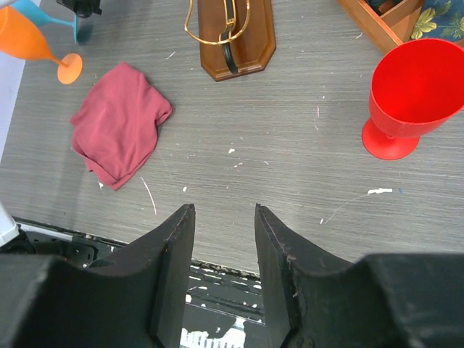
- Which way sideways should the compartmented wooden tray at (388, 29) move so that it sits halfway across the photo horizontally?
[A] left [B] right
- A
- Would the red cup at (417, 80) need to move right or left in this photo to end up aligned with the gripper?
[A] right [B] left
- B
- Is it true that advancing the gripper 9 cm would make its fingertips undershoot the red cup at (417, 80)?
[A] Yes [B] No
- A
